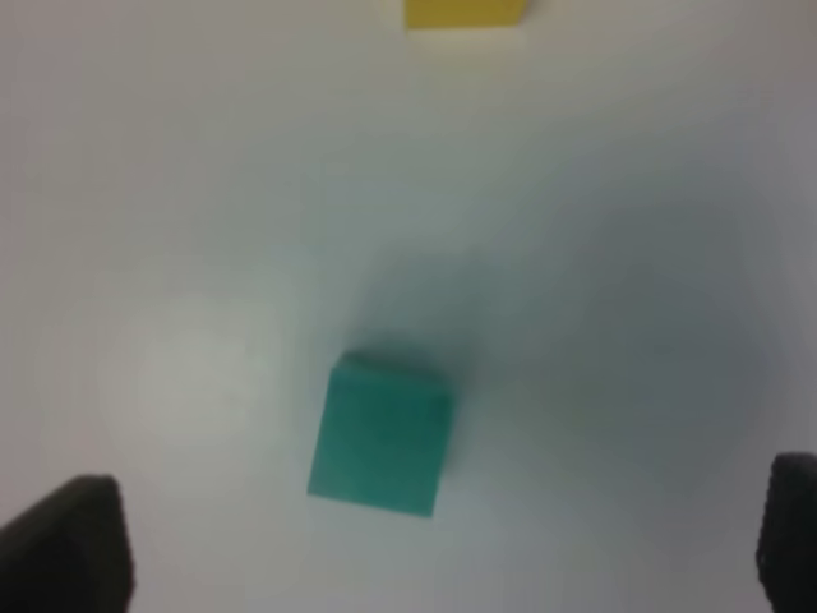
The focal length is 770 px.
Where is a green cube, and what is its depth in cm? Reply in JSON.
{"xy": [382, 436], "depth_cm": 23.7}
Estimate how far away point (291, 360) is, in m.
0.271
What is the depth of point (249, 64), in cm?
27.0
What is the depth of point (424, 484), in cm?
23.8
